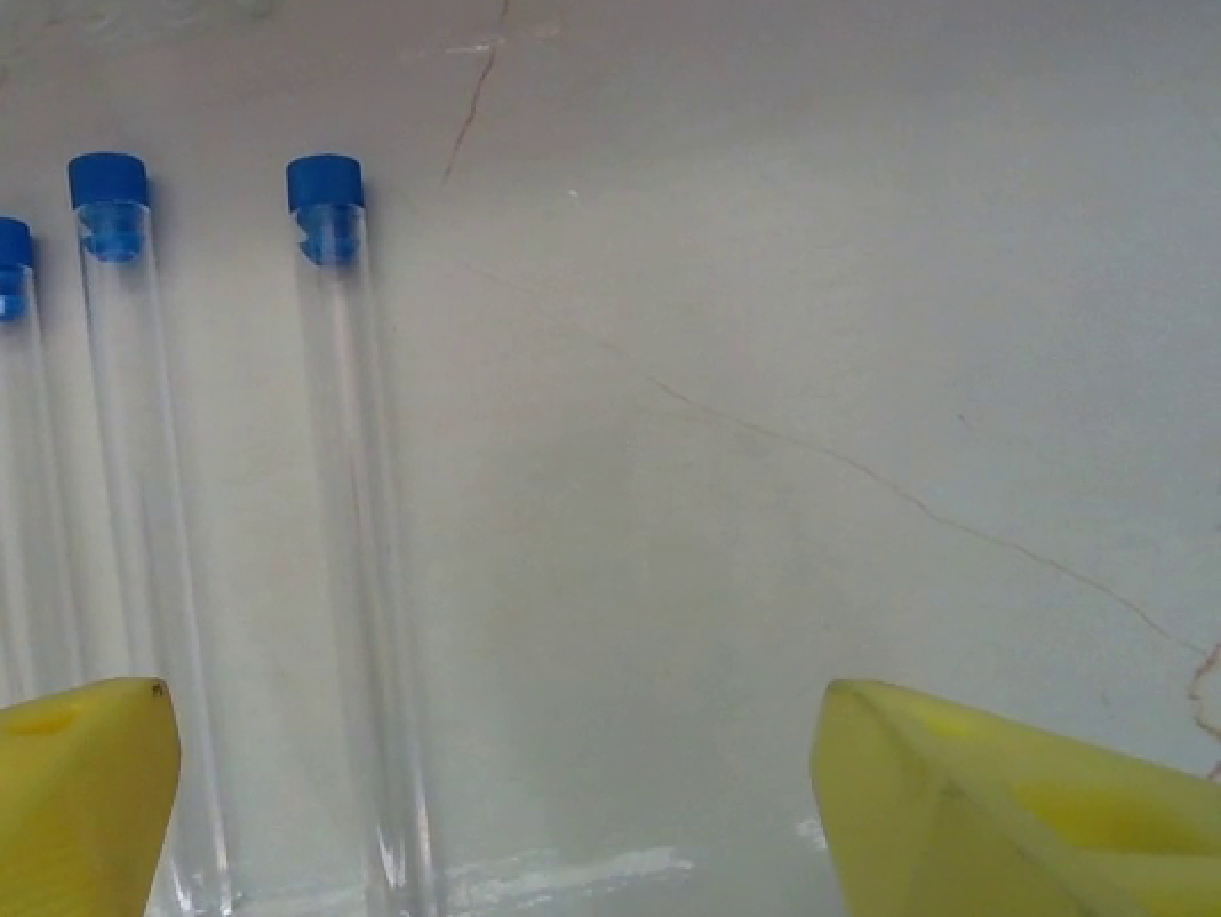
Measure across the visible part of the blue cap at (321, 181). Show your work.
Physical size ≈ 1.5 cm
Edge pixels: (289, 185), (362, 178)
Size in pixels = √((362 - 289)² + (185 - 178)²) = 73 px
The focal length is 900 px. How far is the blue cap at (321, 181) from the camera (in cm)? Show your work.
Depth = focal length × physical size / size in pixels = 900 × 1.5 / 73 = 18.5 cm
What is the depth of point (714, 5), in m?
0.187
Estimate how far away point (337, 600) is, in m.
0.186
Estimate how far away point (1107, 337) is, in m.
0.175
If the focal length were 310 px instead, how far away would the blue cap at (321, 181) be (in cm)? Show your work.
Depth = focal length × physical size / size in pixels = 310 × 1.5 / 73 = 6.4 cm
